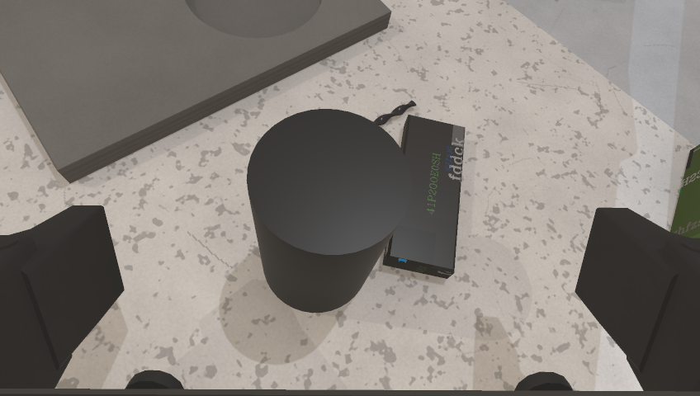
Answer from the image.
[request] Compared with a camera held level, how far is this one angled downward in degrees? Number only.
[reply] 63
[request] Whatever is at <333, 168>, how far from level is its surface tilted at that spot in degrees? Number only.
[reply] 0
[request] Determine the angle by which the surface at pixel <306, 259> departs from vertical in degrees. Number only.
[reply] 0
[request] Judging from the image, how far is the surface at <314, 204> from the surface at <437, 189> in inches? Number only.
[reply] 2.7
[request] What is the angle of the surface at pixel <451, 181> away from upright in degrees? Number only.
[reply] 90
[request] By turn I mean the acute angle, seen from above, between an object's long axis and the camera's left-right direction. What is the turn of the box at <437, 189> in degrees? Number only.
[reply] 80
